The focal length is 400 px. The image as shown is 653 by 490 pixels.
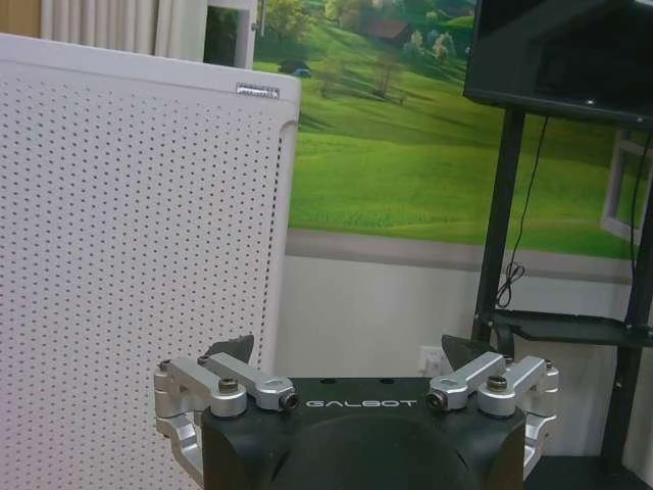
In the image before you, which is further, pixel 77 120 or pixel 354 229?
pixel 354 229

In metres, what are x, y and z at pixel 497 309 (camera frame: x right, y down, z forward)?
(0.531, 0.183, 1.252)

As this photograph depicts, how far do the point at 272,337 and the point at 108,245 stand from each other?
0.32 metres

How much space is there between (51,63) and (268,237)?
0.43 m

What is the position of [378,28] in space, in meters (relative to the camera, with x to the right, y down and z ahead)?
(0.147, -0.656, 1.167)

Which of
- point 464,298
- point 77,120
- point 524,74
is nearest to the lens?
point 77,120

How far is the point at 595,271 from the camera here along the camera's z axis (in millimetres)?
1331

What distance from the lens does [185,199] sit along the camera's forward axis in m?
0.67

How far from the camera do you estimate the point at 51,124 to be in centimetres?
62.7

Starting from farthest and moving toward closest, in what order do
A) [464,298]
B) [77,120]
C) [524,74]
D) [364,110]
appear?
1. [464,298]
2. [364,110]
3. [524,74]
4. [77,120]

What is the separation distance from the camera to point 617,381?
127.7cm

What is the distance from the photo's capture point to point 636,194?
1.30 m

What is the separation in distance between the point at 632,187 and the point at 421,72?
796mm

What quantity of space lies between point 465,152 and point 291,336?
2.588 feet

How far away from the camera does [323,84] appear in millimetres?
1172

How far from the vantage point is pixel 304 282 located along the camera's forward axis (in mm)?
1242

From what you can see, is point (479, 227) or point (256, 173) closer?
point (256, 173)

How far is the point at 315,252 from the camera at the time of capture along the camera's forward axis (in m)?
1.23

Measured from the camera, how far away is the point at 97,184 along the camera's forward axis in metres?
0.65

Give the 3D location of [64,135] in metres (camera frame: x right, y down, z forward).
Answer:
(-0.418, -0.185, 0.632)

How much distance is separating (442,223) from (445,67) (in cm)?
46.8

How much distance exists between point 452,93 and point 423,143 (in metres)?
0.17
